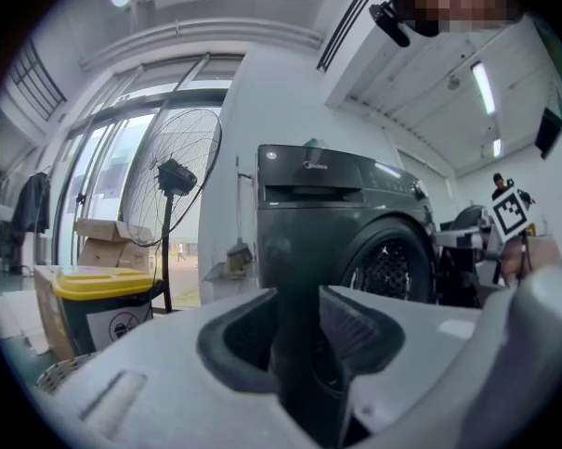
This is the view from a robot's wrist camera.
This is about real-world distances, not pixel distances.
distance between pixel x=270, y=139 and pixel x=226, y=114: 0.513 metres.
distance camera to pixel x=298, y=121: 1.236 metres.
pixel x=278, y=126 z-depth: 1.166 metres.
depth of pixel x=318, y=324: 0.196 metres.
pixel x=270, y=139 camera range: 1.125 metres.
distance from camera to pixel x=226, y=114: 1.071 metres.
